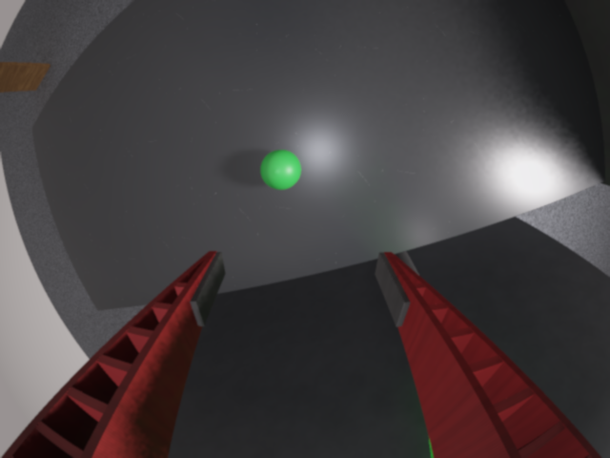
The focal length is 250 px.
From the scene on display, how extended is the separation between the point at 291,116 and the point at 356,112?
113mm

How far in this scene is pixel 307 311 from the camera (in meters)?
0.87

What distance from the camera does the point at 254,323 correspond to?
88.8cm

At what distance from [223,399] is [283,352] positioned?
0.780ft

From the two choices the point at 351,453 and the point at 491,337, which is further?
the point at 491,337

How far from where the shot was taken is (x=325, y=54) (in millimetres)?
349

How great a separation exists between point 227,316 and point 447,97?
1077 mm

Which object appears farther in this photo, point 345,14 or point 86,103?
point 86,103

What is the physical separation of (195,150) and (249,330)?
26.81 inches

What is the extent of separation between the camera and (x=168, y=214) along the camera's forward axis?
494 mm

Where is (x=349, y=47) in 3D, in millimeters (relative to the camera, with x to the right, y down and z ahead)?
(76, -312, 339)

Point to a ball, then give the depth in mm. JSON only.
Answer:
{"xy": [280, 169], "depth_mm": 365}

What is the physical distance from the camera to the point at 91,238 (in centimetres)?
56.6

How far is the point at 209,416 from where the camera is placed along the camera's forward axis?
19.72 inches

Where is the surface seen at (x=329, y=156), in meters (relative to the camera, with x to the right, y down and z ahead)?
(0.042, -0.124, 0.412)

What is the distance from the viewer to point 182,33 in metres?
0.35

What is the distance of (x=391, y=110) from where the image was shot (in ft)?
1.21
